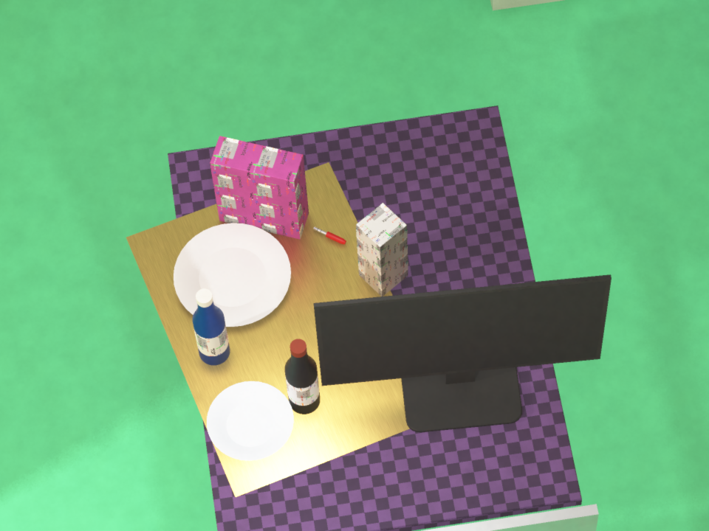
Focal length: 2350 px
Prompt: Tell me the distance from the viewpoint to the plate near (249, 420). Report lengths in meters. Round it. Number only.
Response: 4.4

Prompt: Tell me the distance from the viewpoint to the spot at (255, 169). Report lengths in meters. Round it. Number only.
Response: 4.4

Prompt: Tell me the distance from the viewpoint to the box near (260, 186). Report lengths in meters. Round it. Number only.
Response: 4.5

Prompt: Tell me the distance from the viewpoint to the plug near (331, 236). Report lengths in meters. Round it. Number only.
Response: 4.6

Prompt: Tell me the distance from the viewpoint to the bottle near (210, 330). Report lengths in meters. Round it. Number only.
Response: 4.4

